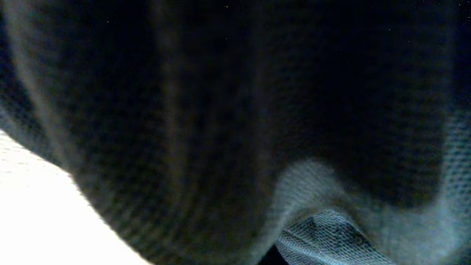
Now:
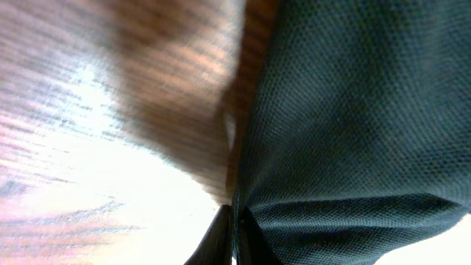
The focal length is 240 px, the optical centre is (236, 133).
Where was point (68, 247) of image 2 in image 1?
out of view
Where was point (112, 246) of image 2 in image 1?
out of view
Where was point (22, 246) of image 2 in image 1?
out of view
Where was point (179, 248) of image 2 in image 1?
out of view
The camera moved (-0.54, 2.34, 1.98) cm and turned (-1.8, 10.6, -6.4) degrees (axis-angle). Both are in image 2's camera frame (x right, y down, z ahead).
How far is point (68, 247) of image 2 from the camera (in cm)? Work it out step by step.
Match in image 1: out of view, so can't triangulate
Depth by eye ≈ 10.3 cm
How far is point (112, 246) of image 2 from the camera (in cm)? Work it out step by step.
Match in image 1: out of view, so can't triangulate
Depth by eye ≈ 10.8 cm
